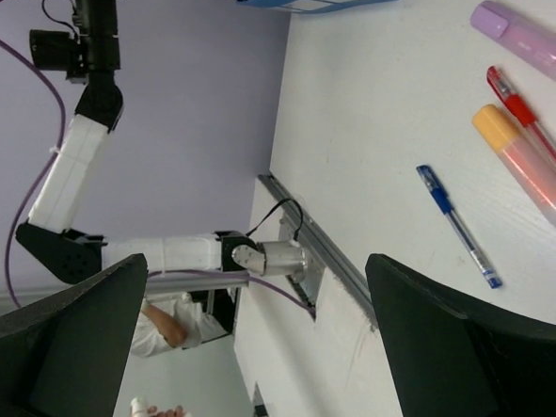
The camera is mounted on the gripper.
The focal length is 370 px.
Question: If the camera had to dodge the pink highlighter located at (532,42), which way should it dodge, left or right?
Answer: Left

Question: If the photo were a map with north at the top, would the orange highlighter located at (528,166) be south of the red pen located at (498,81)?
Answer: Yes

